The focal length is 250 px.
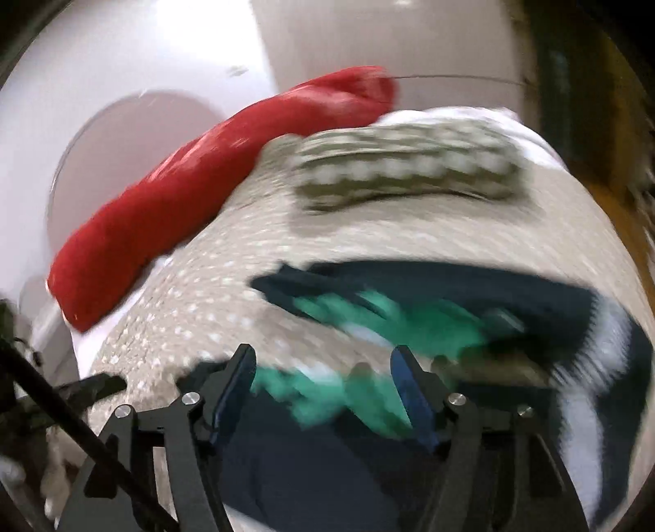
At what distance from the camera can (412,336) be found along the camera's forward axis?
194mm

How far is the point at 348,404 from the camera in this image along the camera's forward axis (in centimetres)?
17.2

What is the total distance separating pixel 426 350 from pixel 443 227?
0.19 m

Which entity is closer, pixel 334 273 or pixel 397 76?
pixel 334 273

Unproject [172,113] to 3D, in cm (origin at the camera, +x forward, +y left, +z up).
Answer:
(112.9, 96.9, 108.9)

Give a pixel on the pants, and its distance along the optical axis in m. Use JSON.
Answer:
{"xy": [430, 319], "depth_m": 0.192}

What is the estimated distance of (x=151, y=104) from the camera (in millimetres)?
986

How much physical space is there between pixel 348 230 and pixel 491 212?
22.1cm

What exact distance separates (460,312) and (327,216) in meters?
0.28

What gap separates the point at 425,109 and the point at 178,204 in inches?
75.04

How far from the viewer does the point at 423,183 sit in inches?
13.47

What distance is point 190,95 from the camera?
3.910ft

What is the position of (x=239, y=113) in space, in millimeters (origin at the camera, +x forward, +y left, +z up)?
(598, 248, 503)

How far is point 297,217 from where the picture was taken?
440 mm

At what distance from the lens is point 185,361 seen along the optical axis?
0.26 m

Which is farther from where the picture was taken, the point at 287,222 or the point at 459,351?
the point at 287,222

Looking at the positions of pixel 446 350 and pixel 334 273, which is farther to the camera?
pixel 334 273

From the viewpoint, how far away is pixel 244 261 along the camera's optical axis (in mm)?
374
